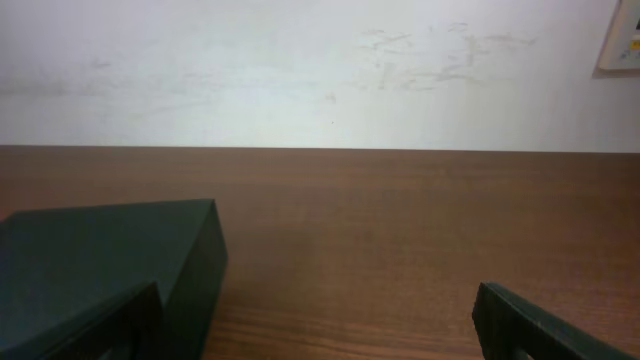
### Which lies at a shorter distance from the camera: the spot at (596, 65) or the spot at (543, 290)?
The spot at (543, 290) is closest.

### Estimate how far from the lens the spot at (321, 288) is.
The depth is 12.8 inches.

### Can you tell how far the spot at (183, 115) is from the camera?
Estimated at 25.8 inches.

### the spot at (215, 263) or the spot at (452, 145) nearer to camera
It looks like the spot at (215, 263) is nearer.

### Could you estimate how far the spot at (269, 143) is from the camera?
The spot at (269, 143) sits about 25.7 inches away.

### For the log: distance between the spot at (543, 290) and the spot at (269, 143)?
Just about 19.6 inches.

